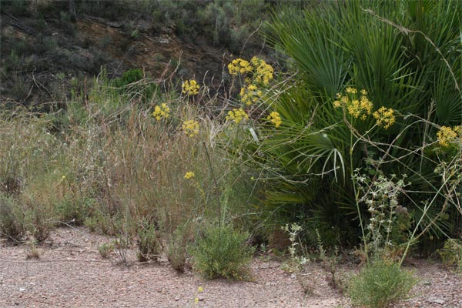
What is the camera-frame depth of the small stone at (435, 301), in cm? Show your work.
Edges: (427, 299), (445, 302)
True size across the view ≈ 10.1 cm
Size in the image = √((445 - 427)² + (302 - 299)²) = 18 px
Focal length ≈ 650 px
Depth = focal length · true size / size in the image = 650 · 10.1 / 18 = 364.7 cm
